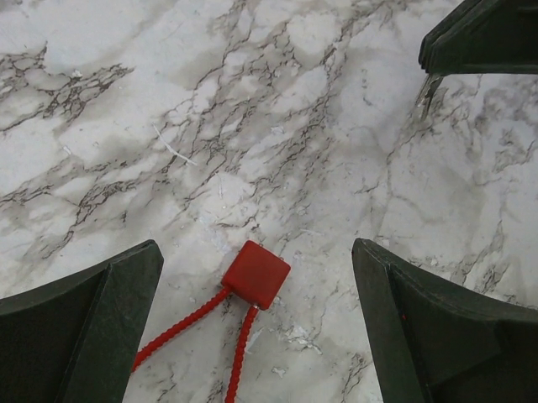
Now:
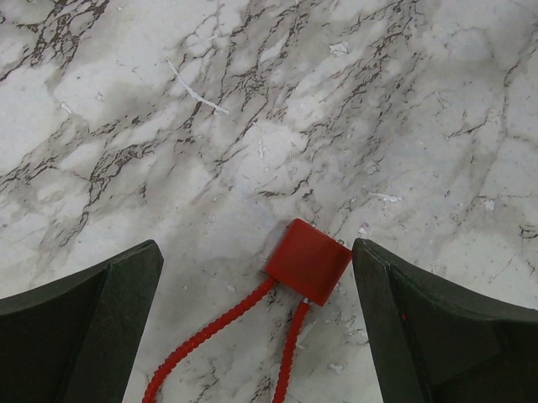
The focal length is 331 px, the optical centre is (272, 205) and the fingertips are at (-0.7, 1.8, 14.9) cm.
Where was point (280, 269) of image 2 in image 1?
[236, 279]
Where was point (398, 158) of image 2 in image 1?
[320, 205]
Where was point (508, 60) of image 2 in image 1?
[387, 148]
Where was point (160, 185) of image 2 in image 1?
[139, 214]
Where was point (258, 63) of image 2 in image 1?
[220, 133]
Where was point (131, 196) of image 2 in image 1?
[113, 220]
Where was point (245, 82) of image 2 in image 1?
[210, 145]
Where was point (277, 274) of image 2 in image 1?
[234, 283]
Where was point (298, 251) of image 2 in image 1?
[250, 264]
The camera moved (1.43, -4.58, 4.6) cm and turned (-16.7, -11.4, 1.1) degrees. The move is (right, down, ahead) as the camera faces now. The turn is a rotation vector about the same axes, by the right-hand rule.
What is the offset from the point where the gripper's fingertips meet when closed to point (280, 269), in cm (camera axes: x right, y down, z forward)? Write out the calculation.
Match in image 1: (236, 279)
Lens distortion: small
Corrected for the turn = (236, 279) rotated by (16.7, 11.4, -1.1) degrees = (303, 181)
Disparity in y = 181 − 269 = -88 px
Pixels from centre = 181 − 205 = -24 px
Depth = (focal length × move down − pixels from centre × move ahead) / disparity = (331 × (-4.58) − (-24) × 4.6) / (-88) = (-1515.98 − (-110.4)) / (-88) = -1405.58 / (-88) = 16.0 cm
Right of the camera = (x − centre x) × depth / focal length = (280 − 272) × 16.0 / 331 = 0.4 cm
Down from the camera = (y − centre y) × depth / focal length = (269 − 205) × 16.0 / 331 = 3.1 cm
Offset = (right, down, depth) − fingertips = (0.4, 3.1, 16.0) − (-0.7, 1.8, 14.9) = (1.1, 1.3, 1.1) cm
Between the fingers? maybe
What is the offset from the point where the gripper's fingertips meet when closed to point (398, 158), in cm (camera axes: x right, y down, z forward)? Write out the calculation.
Match in image 1: (320, 205)
Lens distortion: small
Corrected for the turn = (320, 205) rotated by (16.7, 11.4, -1.1) degrees = (394, 101)
Disparity in y = 101 − 158 = -57 px
Pixels from centre = 101 − 205 = -104 px
Depth = (focal length × move down − pixels from centre × move ahead) / disparity = (331 × (-4.58) − (-104) × 4.6) / (-57) = (-1515.98 − (-478.4)) / (-57) = -1037.58 / (-57) = 18.2 cm
Right of the camera = (x − centre x) × depth / focal length = (398 − 272) × 18.2 / 331 = 6.9 cm
Down from the camera = (y − centre y) × depth / focal length = (158 − 205) × 18.2 / 331 = -2.6 cm
Offset = (right, down, depth) − fingertips = (6.9, -2.6, 18.2) − (-0.7, 1.8, 14.9) = (7.6, -4.4, 3.3) cm
Between the fingers? no
